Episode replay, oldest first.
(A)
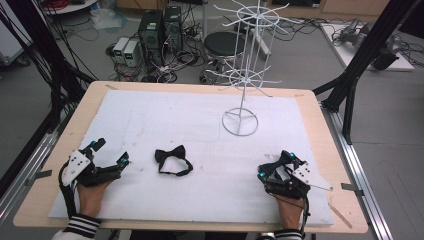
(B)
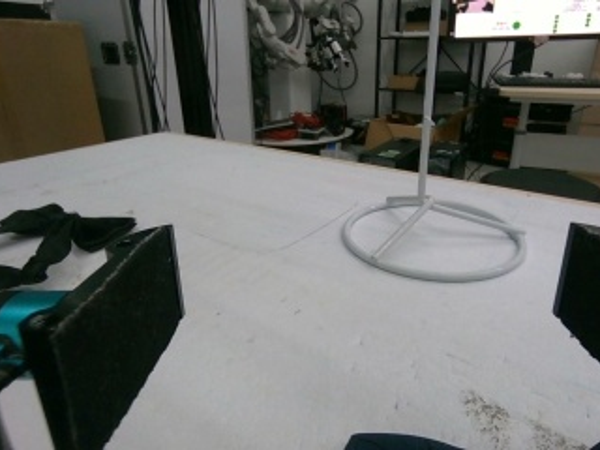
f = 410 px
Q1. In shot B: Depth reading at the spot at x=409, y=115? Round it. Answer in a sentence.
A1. The distance between the camera and the spot at x=409, y=115 comes out to 2.8 m.

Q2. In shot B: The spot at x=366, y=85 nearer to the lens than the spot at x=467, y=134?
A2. no

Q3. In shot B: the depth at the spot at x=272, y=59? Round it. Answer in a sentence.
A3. The photo places the spot at x=272, y=59 at a depth of 2.9 m.

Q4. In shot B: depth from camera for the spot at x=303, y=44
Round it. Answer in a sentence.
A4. The camera sees the spot at x=303, y=44 at a depth of 3.0 m.

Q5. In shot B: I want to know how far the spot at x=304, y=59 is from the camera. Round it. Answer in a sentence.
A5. Relative to the camera, the spot at x=304, y=59 sits at a depth of 2.9 m.

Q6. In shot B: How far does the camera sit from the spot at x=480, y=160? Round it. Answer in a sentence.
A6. Measured from the camera, the spot at x=480, y=160 is 2.8 m away.

